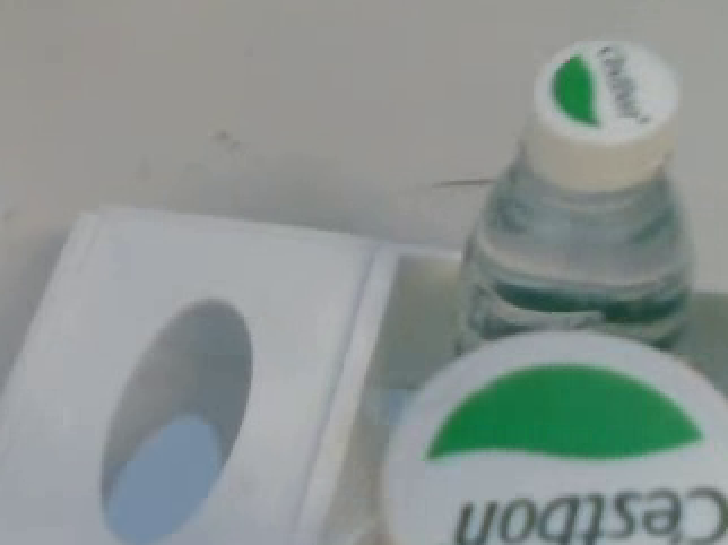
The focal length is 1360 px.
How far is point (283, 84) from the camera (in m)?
0.588
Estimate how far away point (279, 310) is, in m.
0.427
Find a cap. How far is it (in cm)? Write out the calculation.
Pixel: (609, 96)
Edges: (587, 190), (619, 42)
Size in the image = √((619 - 587)² + (190 - 42)²) = 151 px
Physical size ≈ 3.4 cm
Depth = focal length × physical size / size in the image = 1360 × 3.4 / 151 = 30.6 cm
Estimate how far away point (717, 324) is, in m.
0.410
